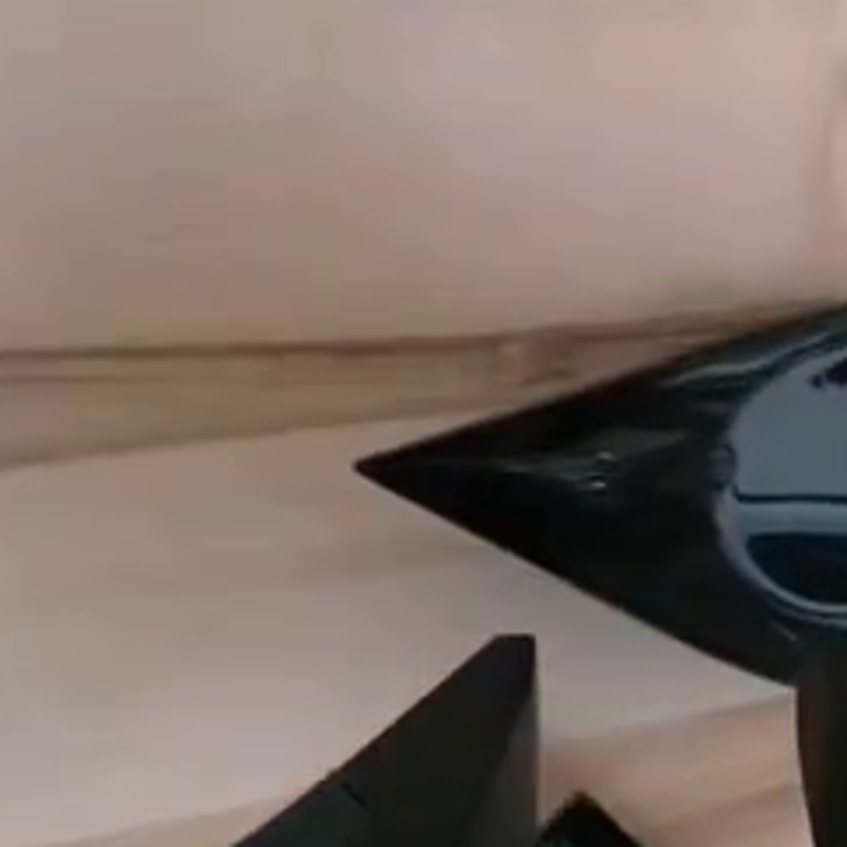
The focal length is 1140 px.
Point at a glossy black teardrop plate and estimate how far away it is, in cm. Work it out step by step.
Position in the image: (792, 488)
Opposite edges: (680, 358), (786, 681)
Span in the image = √((786 - 680)² + (681 - 358)²) = 340 px
Real span ≈ 4.2 cm
Depth = focal length · real span / span in the image = 1140 · 4.2 / 340 = 14.1 cm
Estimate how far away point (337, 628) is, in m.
0.132
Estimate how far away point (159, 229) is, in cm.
11.5
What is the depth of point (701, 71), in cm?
13.0
